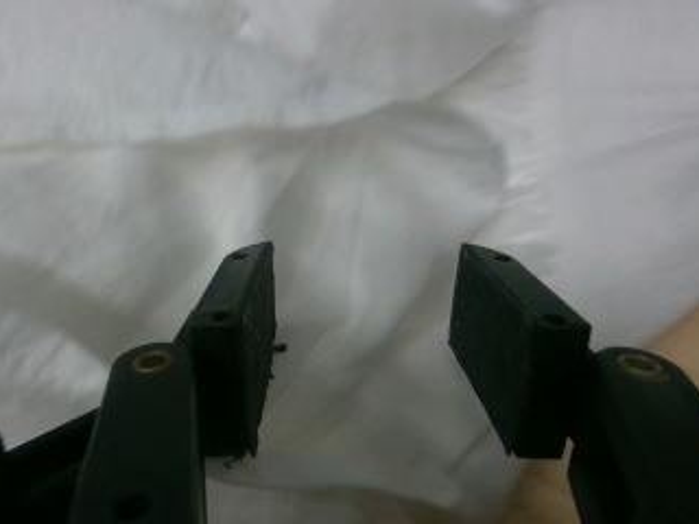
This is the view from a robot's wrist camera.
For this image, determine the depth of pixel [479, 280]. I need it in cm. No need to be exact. 9cm
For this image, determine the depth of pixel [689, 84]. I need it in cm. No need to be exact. 17cm
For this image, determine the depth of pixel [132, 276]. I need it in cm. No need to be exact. 16cm
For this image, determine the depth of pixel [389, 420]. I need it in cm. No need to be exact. 11cm
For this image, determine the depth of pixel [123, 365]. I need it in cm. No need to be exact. 7cm
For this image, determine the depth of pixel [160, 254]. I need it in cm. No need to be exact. 16cm
